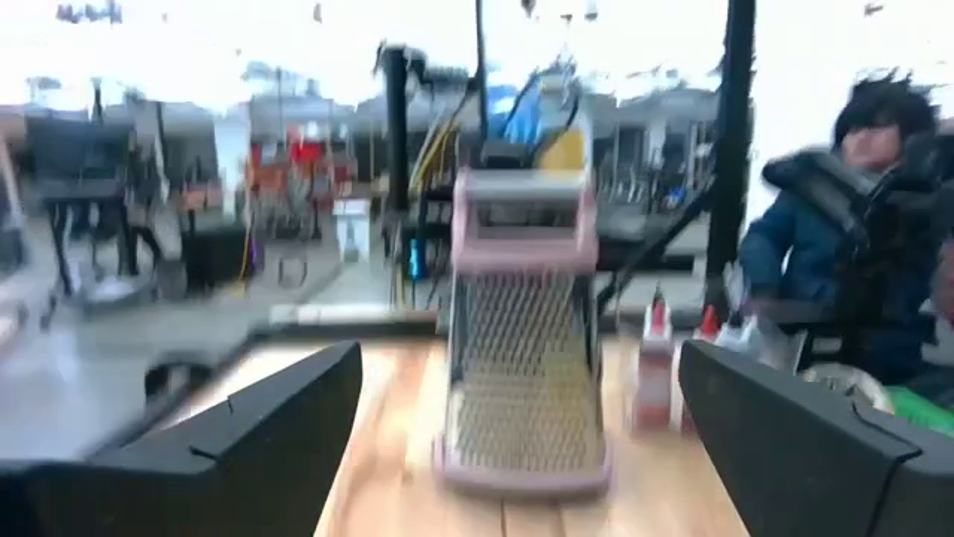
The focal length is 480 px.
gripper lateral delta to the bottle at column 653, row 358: 16.0 centimeters to the right
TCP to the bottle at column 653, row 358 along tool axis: 32.6 centimeters
